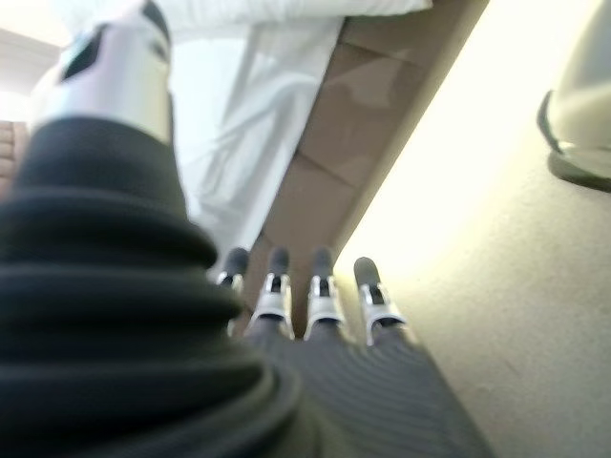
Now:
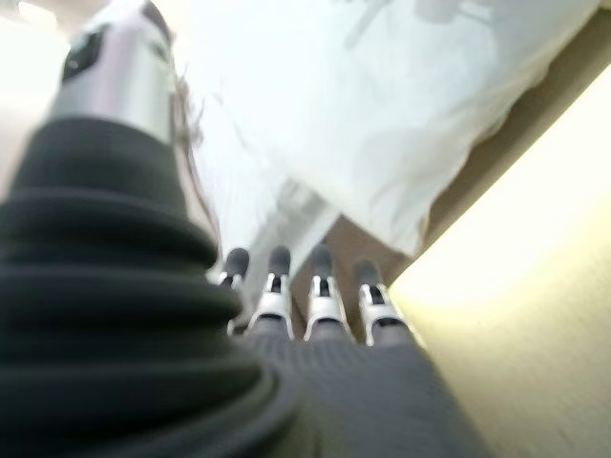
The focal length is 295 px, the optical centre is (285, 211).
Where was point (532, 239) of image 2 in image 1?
[449, 190]
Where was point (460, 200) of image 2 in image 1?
[380, 162]
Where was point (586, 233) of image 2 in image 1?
[493, 175]
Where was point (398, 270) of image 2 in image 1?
[337, 243]
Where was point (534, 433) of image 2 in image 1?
[485, 372]
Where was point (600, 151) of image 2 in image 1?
[491, 99]
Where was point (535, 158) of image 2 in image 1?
[438, 113]
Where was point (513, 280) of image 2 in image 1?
[440, 232]
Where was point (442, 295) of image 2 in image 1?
[383, 260]
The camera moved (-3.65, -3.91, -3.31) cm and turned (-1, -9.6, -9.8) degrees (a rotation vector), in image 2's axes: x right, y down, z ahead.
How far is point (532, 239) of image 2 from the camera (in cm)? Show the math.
Same point in image 1: (449, 190)
Lens distortion: too large to triangulate
Estimated depth ≈ 58.0 cm
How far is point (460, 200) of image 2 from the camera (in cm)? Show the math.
Same point in image 1: (380, 162)
Lens distortion: small
With the camera's turn undone = (380, 162) rotated by (1, 9.6, 9.8) degrees = (447, 175)
Disparity in y = 175 - 200 = -25 px
Pixels from centre = 175 - 211 = -36 px
Depth = (focal length × move down - pixels from centre × move ahead) / disparity = (295 × (-3.91) - (-36) × (-3.31)) / (-25) = (-1153.45 - 119.16) / (-25) = -1272.61 / (-25) = 50.9 cm
